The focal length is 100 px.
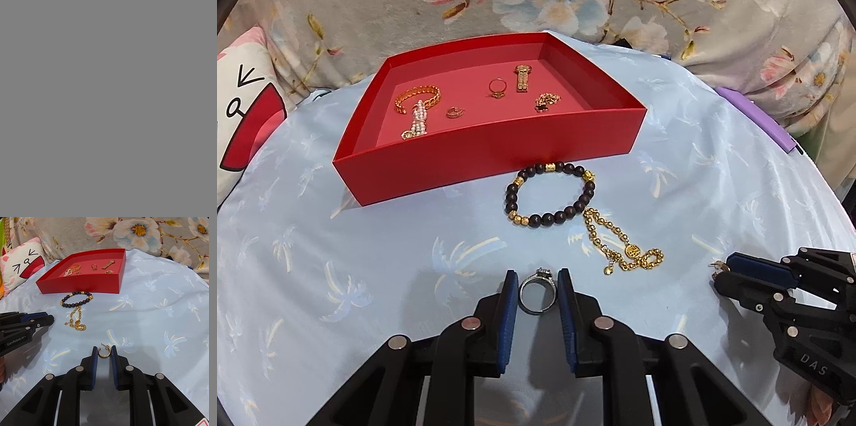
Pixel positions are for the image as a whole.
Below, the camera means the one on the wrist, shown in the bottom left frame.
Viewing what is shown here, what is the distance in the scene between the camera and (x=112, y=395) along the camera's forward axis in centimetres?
8.8

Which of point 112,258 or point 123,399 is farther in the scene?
point 112,258

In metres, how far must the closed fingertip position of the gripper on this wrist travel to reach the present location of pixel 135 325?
0.062

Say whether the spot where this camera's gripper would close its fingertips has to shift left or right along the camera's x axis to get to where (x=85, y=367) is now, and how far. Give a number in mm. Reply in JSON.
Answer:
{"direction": "left", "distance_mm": 18}

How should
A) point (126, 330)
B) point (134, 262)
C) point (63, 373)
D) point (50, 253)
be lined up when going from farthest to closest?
point (50, 253) → point (134, 262) → point (126, 330) → point (63, 373)

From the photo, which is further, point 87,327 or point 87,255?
point 87,255

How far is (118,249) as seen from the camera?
0.313 m

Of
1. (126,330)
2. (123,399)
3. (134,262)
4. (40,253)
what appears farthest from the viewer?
(40,253)

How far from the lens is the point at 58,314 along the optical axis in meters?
0.188

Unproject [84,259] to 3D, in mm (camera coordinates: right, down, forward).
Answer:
(-86, -274, 374)

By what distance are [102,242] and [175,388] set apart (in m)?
0.575

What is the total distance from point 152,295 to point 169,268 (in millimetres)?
185

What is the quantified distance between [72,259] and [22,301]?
0.908 ft

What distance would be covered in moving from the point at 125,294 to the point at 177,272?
0.791 ft

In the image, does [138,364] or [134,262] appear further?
[134,262]

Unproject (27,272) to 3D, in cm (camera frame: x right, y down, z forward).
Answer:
(-47.5, -30.7, 42.0)

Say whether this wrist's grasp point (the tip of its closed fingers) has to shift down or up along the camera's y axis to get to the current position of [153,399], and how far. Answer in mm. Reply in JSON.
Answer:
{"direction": "down", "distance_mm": 18}

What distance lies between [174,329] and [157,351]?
0.057 metres

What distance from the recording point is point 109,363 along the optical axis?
117mm

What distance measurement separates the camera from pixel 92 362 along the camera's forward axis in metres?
0.087

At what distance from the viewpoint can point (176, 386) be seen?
0.080 meters

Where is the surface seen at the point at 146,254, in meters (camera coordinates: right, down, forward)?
(0.189, -0.308, 0.348)

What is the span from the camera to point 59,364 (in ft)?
0.390

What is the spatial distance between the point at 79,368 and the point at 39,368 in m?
0.092

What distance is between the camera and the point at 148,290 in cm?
21.4

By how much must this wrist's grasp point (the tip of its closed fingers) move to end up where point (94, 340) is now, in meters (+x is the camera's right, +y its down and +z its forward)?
(-0.016, -0.014, 0.013)

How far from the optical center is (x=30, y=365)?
0.382 ft
